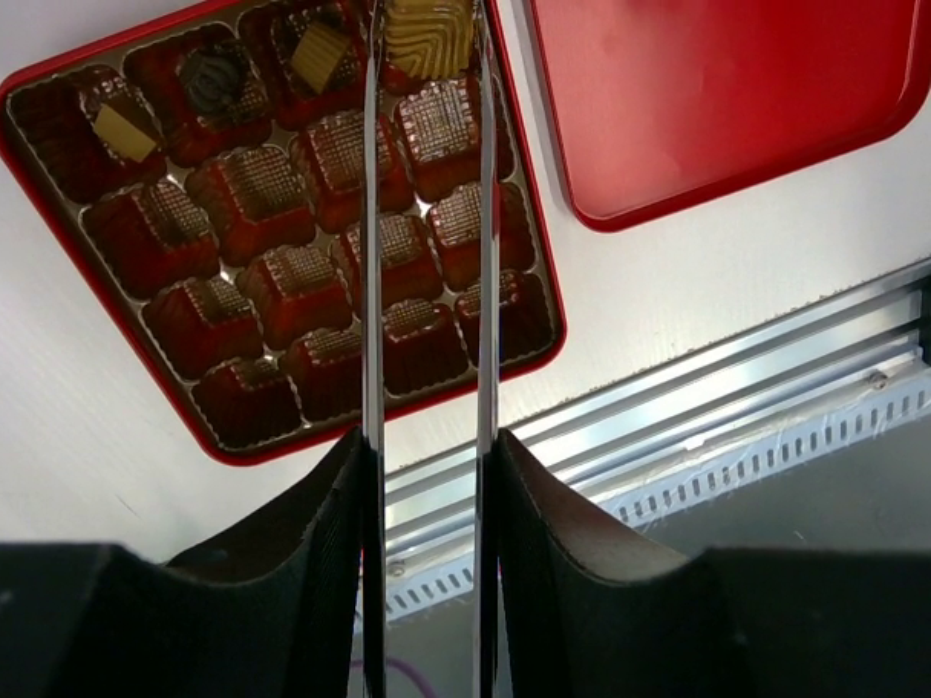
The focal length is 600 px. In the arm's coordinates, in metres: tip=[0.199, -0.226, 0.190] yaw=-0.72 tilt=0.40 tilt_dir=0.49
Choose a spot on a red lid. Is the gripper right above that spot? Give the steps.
Red lid: at (688, 100)
Spot straight below the gripper: (384, 258)
Gap right in the picture ≈ 0.152 m
Gap up in the picture ≈ 0.064 m
Picture right, in the arm's axes = (cos(yaw), sin(yaw)) = (cos(-0.72), sin(-0.72)) = (0.752, -0.659)
Picture up, in the arm's axes = (-sin(yaw), cos(yaw)) = (0.659, 0.752)
Move = gap right × picture right + gap up × picture up = 0.152 × (0.752, -0.659) + 0.064 × (0.659, 0.752) = (0.156, -0.052) m
Goal = tip + move = (0.199, -0.226) + (0.156, -0.052) = (0.355, -0.278) m
Length of the move = √(0.156² + (-0.052)²) = 0.164 m
Lined up (within 0.02 m)? 0.164 ≥ 0.02, so no
